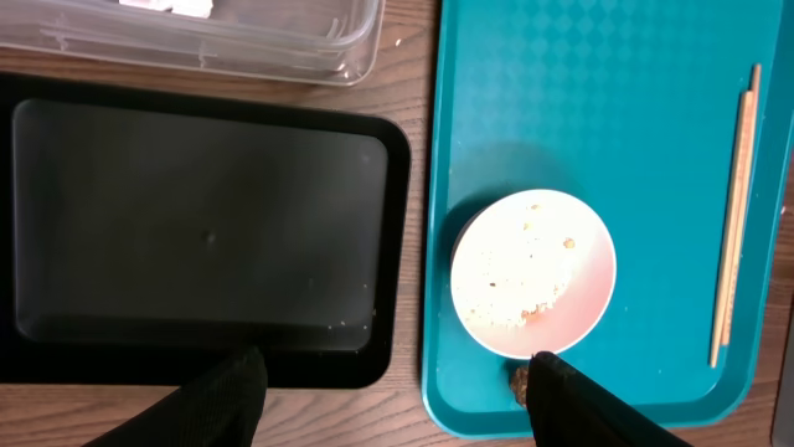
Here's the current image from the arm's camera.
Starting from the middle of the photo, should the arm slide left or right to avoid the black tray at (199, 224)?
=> Right
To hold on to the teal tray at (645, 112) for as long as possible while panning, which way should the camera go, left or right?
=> Right
